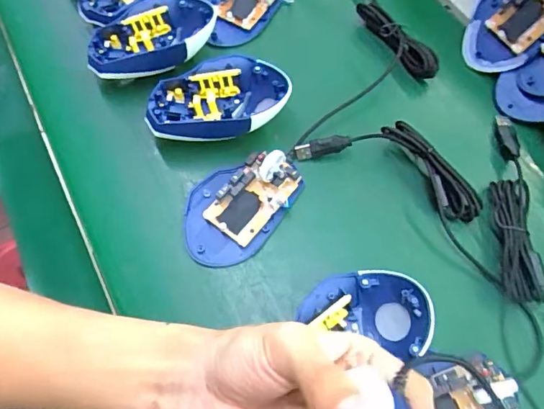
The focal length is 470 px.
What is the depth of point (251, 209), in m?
0.359
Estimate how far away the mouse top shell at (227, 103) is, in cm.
40.6
